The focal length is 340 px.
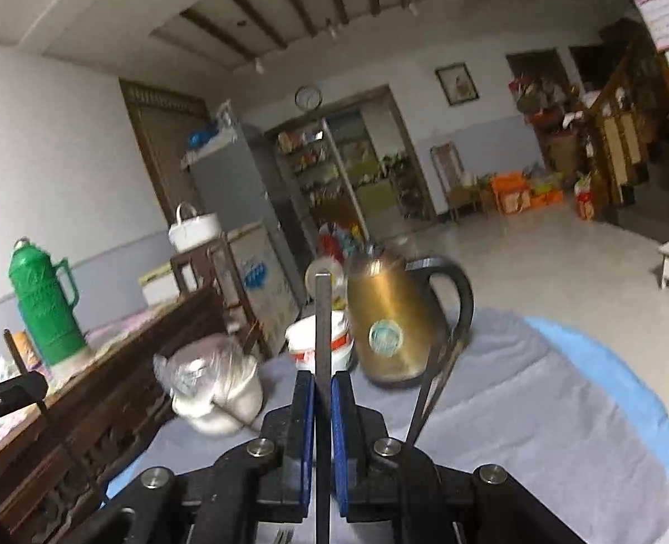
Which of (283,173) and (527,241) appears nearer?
(527,241)

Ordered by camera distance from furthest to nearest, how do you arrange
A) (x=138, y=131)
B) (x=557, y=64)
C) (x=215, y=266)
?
(x=557, y=64) > (x=138, y=131) > (x=215, y=266)

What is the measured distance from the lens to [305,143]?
458.5 cm

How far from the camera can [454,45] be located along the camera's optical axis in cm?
376.7

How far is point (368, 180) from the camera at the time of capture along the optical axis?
4919mm

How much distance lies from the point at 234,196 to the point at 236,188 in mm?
73

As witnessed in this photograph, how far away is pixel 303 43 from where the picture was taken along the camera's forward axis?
348.8cm

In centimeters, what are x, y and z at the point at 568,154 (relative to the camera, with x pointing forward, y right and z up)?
(365.7, 318.2, 162.4)

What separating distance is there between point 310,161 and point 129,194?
2.935m

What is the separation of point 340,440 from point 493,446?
35.9cm

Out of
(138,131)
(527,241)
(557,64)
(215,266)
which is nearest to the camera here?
(215,266)

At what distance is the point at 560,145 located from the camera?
3713 mm

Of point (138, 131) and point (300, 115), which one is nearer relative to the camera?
point (138, 131)

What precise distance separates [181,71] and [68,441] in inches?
141.27

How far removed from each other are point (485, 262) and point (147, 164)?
285.9cm

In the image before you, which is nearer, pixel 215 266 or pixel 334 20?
pixel 215 266

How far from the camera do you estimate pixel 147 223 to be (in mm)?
2221

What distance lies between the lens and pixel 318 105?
429.3cm

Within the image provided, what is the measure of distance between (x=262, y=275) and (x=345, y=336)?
1.886 m

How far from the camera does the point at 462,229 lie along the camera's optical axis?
3830mm

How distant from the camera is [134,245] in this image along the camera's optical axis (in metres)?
2.038

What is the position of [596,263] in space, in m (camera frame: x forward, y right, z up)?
(1.797, 1.759, 0.081)

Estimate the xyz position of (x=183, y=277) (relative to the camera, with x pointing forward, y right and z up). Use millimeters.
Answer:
(1742, -823, -23)
